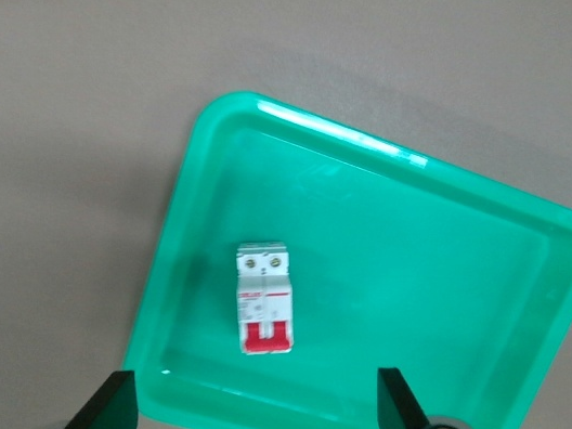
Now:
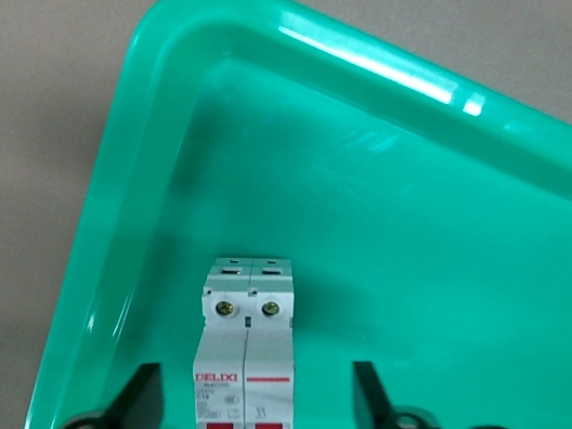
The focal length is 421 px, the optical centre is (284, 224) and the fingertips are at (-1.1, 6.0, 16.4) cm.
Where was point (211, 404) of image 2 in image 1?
[247, 311]
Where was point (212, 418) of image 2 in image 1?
[248, 319]
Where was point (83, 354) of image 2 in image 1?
[165, 301]
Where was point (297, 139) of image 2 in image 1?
[283, 170]
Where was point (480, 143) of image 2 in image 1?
[386, 168]
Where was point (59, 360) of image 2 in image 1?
[151, 302]
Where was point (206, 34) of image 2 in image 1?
[232, 118]
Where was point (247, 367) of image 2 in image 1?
[265, 289]
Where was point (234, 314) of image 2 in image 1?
[256, 267]
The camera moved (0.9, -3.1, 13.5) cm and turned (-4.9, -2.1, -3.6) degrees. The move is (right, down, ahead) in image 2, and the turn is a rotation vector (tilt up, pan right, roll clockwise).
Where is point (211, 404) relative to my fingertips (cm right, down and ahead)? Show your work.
Match in image 1: (247, 311)
Lens distortion: small
Corrected for the turn = (247, 311) rotated by (4.9, 2.1, 3.6) degrees = (259, 272)
Parallax in y = 272 − 404 = -132 px
Pixels from centre = 272 − 224 = 48 px
Depth = (focal length × move down − pixels from centre × move ahead) ÷ parallax = (421 × (-3.1) − 48 × 13.5) ÷ (-132) = (-1305.1 − 648) ÷ (-132) = -1953.1 ÷ (-132) = 14.8 cm
Right of the camera = (x − centre x) × depth ÷ focal length = (211 − 284) × 14.8 ÷ 421 = -2.6 cm
Down from the camera = (y − centre y) × depth ÷ focal length = (404 − 224) × 14.8 ÷ 421 = 6.3 cm
From the fingertips = (right, down, depth) − fingertips = (-2.6, 6.3, 14.8) − (-1.1, 6.0, 16.4) = (-1.5, 0.3, -1.6) cm
Is that point where the fingertips would close? yes
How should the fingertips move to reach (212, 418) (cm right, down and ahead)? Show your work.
Match in image 1: (248, 319)
Lens distortion: small
Corrected for the turn = (248, 319) rotated by (4.9, 2.1, 3.6) degrees = (259, 280)
Parallax in y = 280 − 418 = -138 px
Pixels from centre = 280 − 224 = 56 px
Depth = (focal length × move down − pixels from centre × move ahead) ÷ parallax = (421 × (-3.1) − 56 × 13.5) ÷ (-138) = (-1305.1 − 756) ÷ (-138) = -2061.1 ÷ (-138) = 14.9 cm
Right of the camera = (x − centre x) × depth ÷ focal length = (212 − 284) × 14.9 ÷ 421 = -2.5 cm
Down from the camera = (y − centre y) × depth ÷ focal length = (418 − 224) × 14.9 ÷ 421 = 6.9 cm
From the fingertips = (right, down, depth) − fingertips = (-2.5, 6.9, 14.9) − (-1.1, 6.0, 16.4) = (-1.4, 0.9, -1.5) cm
Is that point where the fingertips would close? yes
